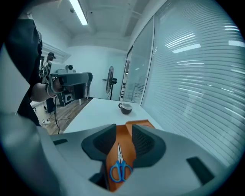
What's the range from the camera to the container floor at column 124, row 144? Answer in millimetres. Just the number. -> 217
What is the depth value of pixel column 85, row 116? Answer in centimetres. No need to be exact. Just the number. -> 33
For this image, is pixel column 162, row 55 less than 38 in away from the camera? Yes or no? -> Yes
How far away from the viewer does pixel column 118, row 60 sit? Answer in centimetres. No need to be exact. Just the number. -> 213
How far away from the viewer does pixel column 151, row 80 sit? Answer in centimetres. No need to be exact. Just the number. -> 60
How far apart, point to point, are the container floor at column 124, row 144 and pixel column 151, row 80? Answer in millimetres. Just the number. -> 632
